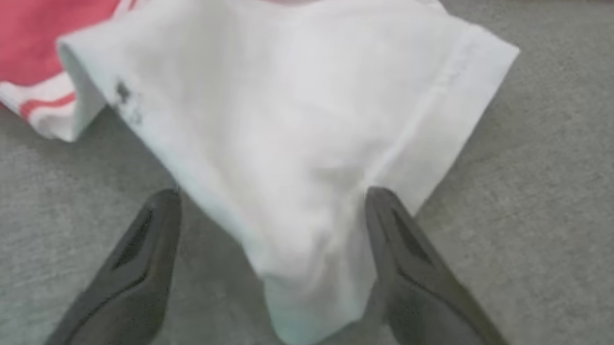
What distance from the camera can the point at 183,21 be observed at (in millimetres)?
107

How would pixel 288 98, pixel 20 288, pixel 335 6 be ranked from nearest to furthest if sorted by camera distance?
1. pixel 20 288
2. pixel 288 98
3. pixel 335 6

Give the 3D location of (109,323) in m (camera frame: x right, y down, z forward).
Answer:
(-0.030, 0.023, 0.069)

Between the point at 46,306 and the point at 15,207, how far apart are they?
0.026 metres

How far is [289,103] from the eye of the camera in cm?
11.7

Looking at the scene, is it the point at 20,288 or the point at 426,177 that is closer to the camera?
the point at 20,288

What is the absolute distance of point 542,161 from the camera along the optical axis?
5.58 inches

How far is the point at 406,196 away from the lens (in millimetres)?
114

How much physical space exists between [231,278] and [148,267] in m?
0.029

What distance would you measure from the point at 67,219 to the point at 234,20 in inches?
2.65

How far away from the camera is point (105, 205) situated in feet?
0.357

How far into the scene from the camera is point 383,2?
0.152 meters

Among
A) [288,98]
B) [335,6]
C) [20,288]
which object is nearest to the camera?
[20,288]

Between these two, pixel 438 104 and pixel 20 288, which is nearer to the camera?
pixel 20 288

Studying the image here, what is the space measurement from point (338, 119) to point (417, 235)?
0.122 feet

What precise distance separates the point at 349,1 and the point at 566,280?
0.337 ft

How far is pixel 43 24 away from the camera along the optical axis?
0.128 m

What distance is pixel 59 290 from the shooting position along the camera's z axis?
96mm

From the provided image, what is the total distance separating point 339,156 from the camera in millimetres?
108

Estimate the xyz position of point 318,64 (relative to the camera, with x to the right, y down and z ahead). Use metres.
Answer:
(0.003, -0.030, 0.130)

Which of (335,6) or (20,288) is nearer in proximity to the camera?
(20,288)

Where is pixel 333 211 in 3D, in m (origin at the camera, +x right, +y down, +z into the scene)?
(0.006, 0.008, 0.101)

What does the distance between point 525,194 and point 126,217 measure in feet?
0.344
